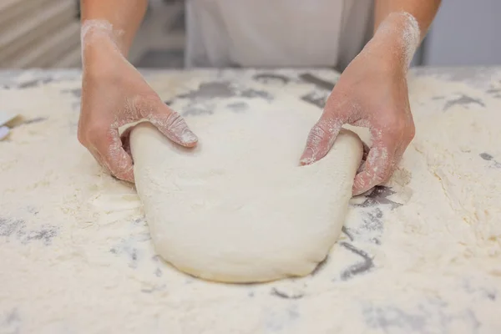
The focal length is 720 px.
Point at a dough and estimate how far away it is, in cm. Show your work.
Position in the image: (244, 194)
Opposite edges: (139, 194), (349, 195)
Size in the image = √((349 - 139)² + (195 - 194)²) = 210 px
True size ≈ 21.5 cm
Distance from the camera = focal length · true size / size in the image = 720 · 21.5 / 210 = 73.7 cm
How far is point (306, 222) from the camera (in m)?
0.702
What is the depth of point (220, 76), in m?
1.066
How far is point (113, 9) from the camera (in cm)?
88.6
